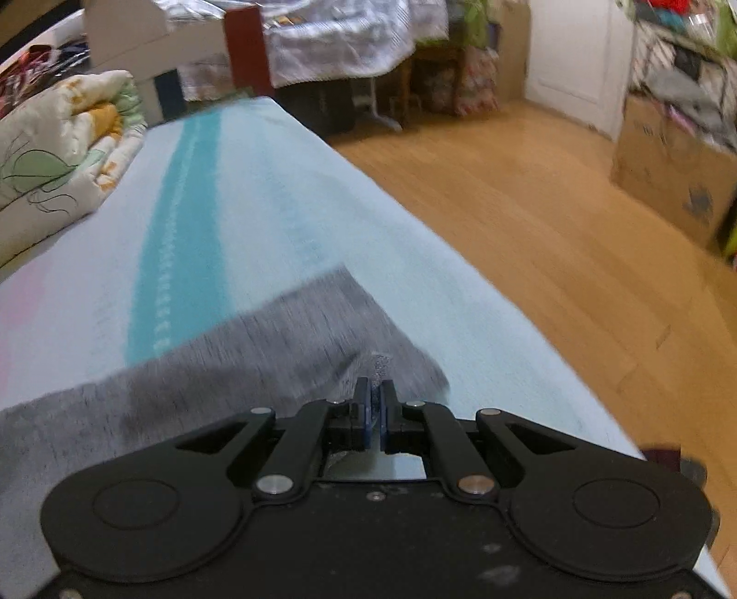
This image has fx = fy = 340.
[request] What's the 3D distance the covered table at (x=332, y=41) to the wooden floor at (x=529, y=221)? Answer in a sentence.
[reply] It comes to 107.6 centimeters.
[request] What distance is pixel (x=157, y=181) from the camera at? Tell me briefly.
[reply] Depth: 50.4 centimeters.
[request] Depth of the covered table at (x=332, y=41) from the viewer? Tell me briefly.
[reply] Approximately 111.3 centimeters.
[request] How far from the camera would you say the bed at (x=258, y=194) is? Answer in a sentence.
[reply] The depth is 40.6 centimeters.
